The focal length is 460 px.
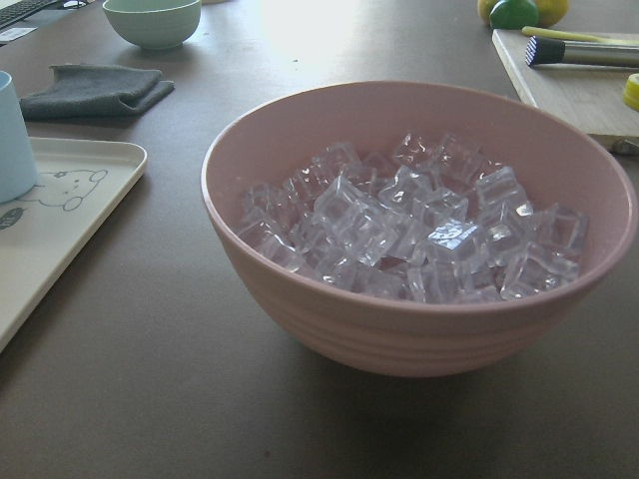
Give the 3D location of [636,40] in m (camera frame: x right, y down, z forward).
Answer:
(0.422, -0.269, 0.614)

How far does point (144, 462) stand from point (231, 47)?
23.34 inches

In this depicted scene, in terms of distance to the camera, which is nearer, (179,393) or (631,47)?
(179,393)

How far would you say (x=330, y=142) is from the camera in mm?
304

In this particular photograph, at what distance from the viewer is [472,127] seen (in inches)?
11.13

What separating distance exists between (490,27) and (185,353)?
0.71 meters

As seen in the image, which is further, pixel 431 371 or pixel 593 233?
pixel 593 233

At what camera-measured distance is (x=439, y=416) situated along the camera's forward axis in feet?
0.74

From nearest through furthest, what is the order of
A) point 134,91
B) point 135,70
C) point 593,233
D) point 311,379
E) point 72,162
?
point 593,233 < point 311,379 < point 72,162 < point 134,91 < point 135,70

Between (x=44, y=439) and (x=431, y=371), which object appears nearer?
(x=431, y=371)

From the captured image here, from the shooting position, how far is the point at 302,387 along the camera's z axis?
0.24 m

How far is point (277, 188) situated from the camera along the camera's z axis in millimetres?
279

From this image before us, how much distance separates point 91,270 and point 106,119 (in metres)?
0.24

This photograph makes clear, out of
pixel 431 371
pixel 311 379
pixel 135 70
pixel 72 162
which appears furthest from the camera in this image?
pixel 135 70

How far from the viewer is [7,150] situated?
1.149 feet

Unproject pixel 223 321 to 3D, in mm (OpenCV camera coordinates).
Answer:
(-57, 47, 272)

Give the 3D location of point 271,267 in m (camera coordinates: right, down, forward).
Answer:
(-0.018, 0.009, 0.167)

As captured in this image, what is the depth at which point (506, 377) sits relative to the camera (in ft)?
0.80

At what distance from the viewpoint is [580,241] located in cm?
22.0

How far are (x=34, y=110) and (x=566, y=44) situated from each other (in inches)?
23.25

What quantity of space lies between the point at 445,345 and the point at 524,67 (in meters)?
0.50

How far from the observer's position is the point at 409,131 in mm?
299

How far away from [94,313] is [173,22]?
0.49 metres
